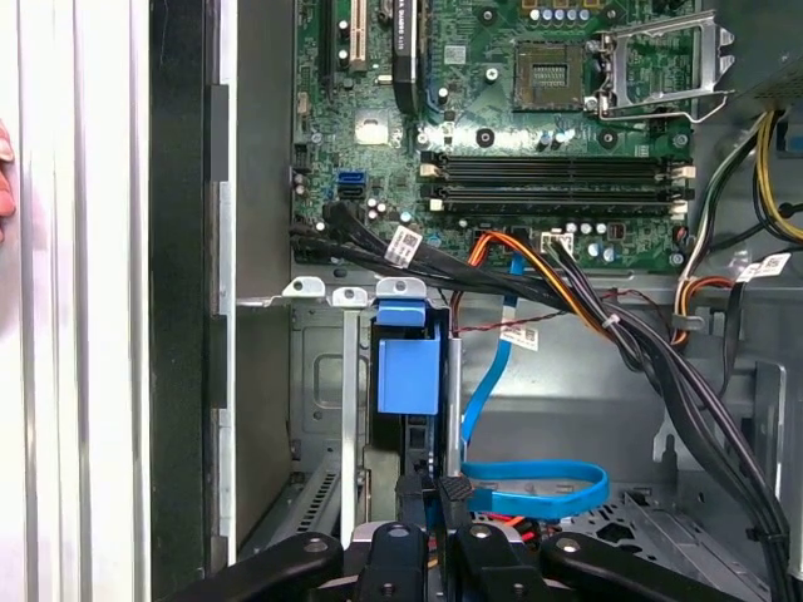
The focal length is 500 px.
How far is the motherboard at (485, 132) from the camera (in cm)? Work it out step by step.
Physical size: about 24.7 cm
Edge pixels: (293, 128), (691, 137)
Size in the image = sqrt((691 - 293)^2 + (137 - 128)^2) = 398 px
Distance = focal length * physical size / size in the image = 500 * 24.7 / 398 = 31.0 cm
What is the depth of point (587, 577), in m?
0.10
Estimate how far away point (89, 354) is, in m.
0.35
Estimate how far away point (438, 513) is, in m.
0.14
